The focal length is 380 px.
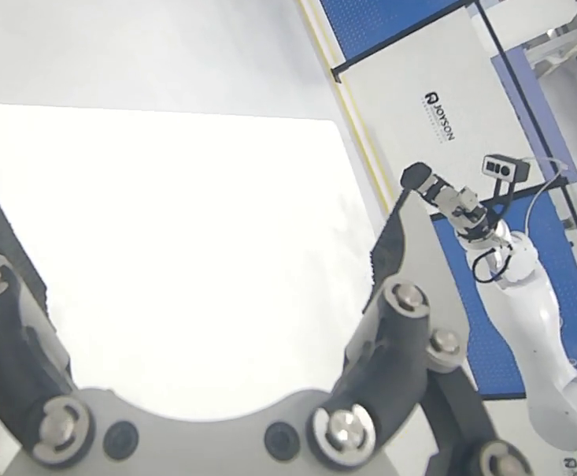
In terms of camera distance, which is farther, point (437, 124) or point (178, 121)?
point (437, 124)

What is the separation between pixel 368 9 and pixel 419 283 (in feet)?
11.433

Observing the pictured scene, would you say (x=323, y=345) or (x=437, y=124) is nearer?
(x=323, y=345)

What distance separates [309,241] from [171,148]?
32.1cm

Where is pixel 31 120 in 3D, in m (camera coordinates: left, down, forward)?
(0.204, -0.090, 0.258)

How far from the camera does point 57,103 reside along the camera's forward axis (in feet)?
2.998

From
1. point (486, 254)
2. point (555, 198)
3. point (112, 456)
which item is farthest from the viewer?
point (555, 198)

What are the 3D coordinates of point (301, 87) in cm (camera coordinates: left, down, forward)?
(-10.0, -101.7, 253.1)

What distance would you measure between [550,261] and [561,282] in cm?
15.2

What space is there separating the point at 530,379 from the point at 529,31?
432.4 cm

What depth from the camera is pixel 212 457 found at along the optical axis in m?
0.059

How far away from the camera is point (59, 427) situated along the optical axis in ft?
0.184

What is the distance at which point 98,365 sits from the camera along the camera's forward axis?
10.98 inches

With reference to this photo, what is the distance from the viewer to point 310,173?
2.406 ft

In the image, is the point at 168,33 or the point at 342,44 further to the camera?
the point at 342,44

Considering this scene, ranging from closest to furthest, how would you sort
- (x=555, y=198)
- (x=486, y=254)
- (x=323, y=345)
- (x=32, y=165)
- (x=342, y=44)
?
1. (x=32, y=165)
2. (x=323, y=345)
3. (x=486, y=254)
4. (x=555, y=198)
5. (x=342, y=44)

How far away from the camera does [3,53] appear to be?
795mm

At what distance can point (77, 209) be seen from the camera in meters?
0.285

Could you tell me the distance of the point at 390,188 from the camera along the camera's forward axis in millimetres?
3335

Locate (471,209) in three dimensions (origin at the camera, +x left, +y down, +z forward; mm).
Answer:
(-306, -51, 705)

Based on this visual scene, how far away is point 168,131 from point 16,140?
184mm

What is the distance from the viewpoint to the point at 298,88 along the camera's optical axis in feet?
8.197

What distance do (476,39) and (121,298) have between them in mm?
3200
